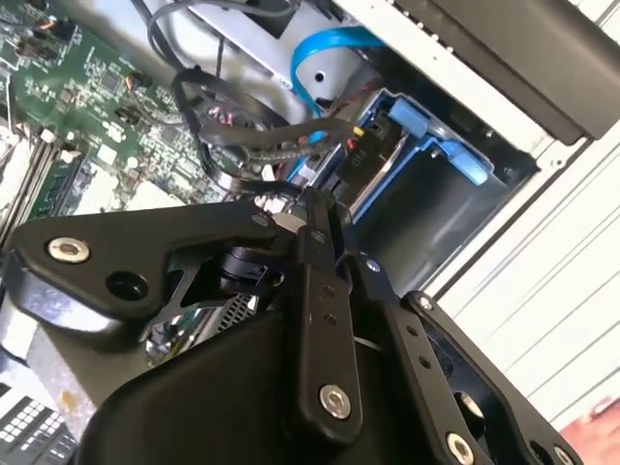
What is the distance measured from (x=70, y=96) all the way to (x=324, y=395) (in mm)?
330

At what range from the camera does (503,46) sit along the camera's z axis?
0.132 metres

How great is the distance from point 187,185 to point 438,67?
0.231 meters

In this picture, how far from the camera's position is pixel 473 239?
6.21 inches

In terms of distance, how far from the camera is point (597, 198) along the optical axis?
0.302m

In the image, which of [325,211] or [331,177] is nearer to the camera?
[325,211]

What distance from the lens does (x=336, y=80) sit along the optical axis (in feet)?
0.670

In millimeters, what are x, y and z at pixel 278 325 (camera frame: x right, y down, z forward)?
(-7, 21, 87)

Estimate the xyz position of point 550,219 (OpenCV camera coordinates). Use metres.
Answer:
(0.199, -0.009, 0.312)

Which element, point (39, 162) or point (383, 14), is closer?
point (383, 14)

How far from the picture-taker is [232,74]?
0.290 meters

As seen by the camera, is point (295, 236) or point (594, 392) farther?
point (594, 392)

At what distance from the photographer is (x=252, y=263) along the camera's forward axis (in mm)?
108

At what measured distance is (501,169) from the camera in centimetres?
15.9

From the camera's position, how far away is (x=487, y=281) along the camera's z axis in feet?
1.104

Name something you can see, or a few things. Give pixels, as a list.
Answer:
- black wire connector (282, 188)

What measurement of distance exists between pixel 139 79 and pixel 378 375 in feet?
0.955

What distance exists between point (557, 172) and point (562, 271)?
22.5cm
